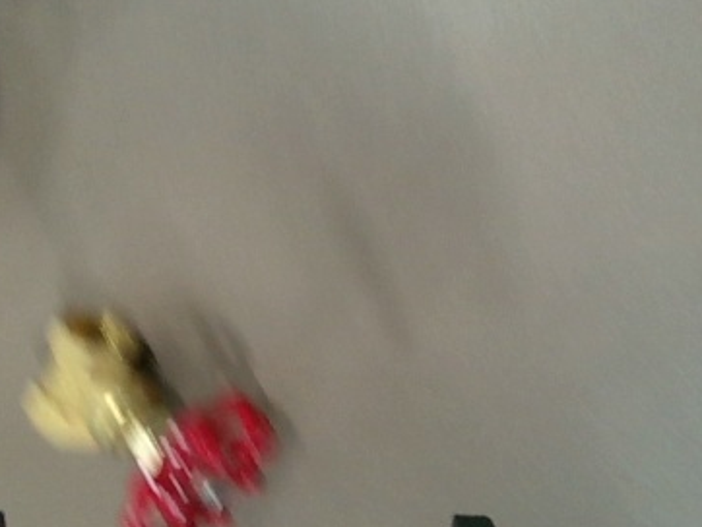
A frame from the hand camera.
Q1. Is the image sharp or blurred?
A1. It's heavily blurred, looks like motion blur.

Q2. How far does the camera sit from point (398, 326) (inches)?
A2. 8.5 inches.

Q3. What's the depth of point (691, 177) in this frame (inches)?
A3. 7.6 inches.

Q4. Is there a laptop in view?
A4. No, no laptop.

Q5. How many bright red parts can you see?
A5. There's one bright red part, at the lower left.

Q6. camera to the spot at pixel (181, 467) distance pls
Use inches.
A6. 7.5 inches.

Q7. Find the depth of point (567, 512). Use inches.
A7. 8.5 inches.

